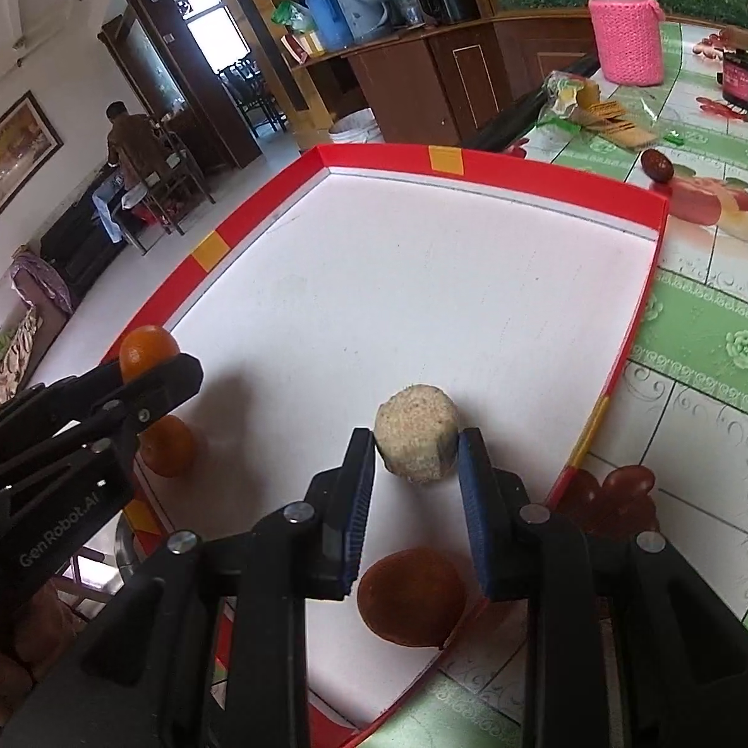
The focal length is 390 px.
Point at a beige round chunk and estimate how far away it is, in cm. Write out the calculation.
Position in the image: (419, 421)
Opposite edges: (416, 385), (416, 482)
Size in the image = 482 − 385 = 97 px
Real size ≈ 3.2 cm
Distance from the camera = focal length × real size / size in the image = 390 × 3.2 / 97 = 12.9 cm
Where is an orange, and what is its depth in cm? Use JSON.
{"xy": [145, 347], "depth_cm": 13.5}
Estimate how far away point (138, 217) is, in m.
2.88
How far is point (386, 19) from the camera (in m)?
1.07
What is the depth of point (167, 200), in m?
2.52
